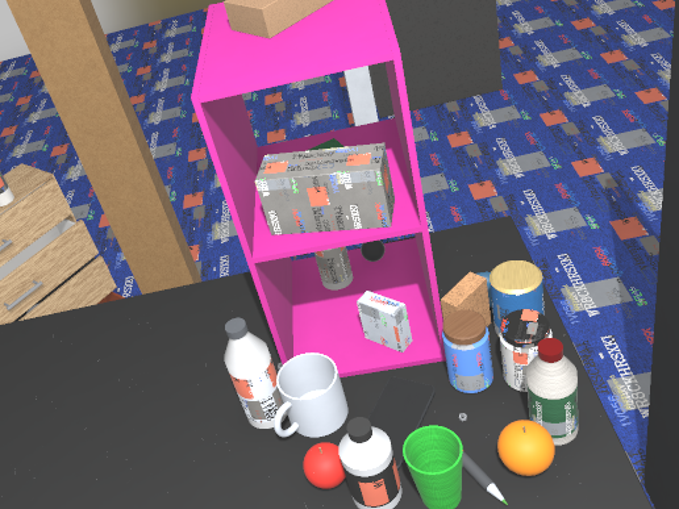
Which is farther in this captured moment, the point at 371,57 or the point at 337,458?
the point at 337,458

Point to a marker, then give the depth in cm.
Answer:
(480, 476), 102.9 cm

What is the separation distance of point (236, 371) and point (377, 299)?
252 millimetres

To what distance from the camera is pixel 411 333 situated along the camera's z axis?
49.46 inches

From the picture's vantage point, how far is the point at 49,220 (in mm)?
2362

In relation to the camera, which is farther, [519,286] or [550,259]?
[550,259]

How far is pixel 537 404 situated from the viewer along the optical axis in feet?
3.367

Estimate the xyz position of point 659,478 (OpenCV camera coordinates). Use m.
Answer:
(0.734, 0.514, 1.882)

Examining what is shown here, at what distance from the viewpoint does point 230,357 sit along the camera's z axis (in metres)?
1.093

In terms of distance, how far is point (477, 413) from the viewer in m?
1.125

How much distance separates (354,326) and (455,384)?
0.212 m

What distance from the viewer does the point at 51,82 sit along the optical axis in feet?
7.100

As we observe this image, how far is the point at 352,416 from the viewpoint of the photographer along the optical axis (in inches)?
45.69

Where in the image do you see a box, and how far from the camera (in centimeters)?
(384, 321), 120.2 centimeters

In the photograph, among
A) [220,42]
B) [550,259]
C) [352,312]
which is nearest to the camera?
[220,42]

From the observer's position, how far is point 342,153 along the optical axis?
3.445 feet

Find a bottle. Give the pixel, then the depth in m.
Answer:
(253, 375), 1.099 m

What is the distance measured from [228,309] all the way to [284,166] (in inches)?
16.79

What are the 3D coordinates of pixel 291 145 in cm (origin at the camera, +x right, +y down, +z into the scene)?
(-7.9, -18.0, 128.2)

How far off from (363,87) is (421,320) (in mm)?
1471
